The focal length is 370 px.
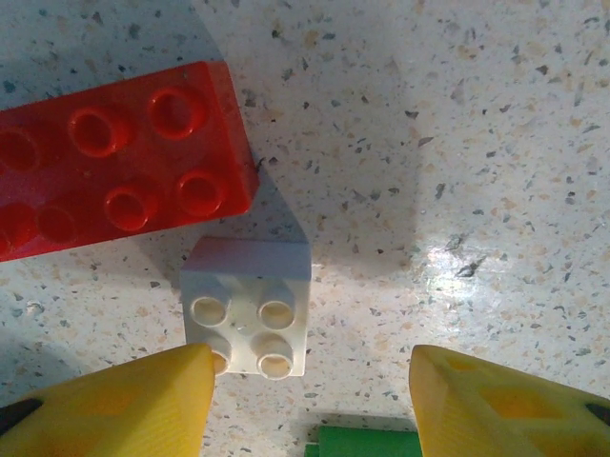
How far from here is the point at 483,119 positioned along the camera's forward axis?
0.090m

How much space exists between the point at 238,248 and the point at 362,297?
40 mm

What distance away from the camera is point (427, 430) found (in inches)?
3.16

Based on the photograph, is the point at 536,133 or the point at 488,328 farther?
the point at 488,328

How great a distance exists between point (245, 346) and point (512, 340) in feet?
0.279

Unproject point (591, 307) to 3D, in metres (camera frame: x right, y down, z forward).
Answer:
(0.088, 0.025, 0.113)

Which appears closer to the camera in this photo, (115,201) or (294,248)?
(115,201)

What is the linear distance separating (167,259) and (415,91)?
3.19 inches

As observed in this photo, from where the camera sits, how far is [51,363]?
4.95 inches

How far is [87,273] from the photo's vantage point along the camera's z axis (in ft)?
0.363

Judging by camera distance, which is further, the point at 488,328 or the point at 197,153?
the point at 488,328

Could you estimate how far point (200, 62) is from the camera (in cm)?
6.9

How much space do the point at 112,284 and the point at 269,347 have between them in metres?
0.053

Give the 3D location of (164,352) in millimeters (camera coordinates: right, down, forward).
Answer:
(-32, 28, 83)

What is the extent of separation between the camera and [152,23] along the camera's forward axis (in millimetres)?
83

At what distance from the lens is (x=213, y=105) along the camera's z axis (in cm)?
7.2

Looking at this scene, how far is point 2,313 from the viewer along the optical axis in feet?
0.385
